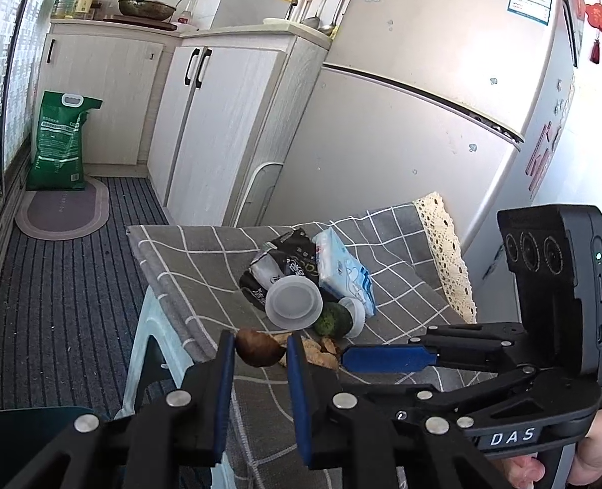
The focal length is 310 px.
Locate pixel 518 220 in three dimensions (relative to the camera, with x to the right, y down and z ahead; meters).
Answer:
(0.130, -0.016, 0.150)

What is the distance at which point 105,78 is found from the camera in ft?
3.152

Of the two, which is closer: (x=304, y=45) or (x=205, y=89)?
(x=304, y=45)

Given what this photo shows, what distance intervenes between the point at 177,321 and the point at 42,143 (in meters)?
1.254

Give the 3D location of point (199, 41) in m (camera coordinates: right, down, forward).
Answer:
(-0.340, -0.753, 0.907)

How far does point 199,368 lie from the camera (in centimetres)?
9.2

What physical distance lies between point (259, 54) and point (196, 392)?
27.11 inches

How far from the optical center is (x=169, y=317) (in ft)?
0.527

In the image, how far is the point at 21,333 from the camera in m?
0.458

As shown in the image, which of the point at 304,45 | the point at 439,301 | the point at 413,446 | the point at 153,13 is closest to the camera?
the point at 413,446

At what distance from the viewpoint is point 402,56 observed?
0.405 metres

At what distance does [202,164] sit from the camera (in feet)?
2.616

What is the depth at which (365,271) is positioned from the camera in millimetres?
295

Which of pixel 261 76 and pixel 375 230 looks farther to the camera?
pixel 261 76

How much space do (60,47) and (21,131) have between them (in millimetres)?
405

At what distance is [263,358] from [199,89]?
3.062 ft

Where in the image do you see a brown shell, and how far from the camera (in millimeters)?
(259, 348), 111 millimeters

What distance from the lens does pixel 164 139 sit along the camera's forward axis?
1.085m

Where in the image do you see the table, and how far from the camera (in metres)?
[182,251], 0.219 metres
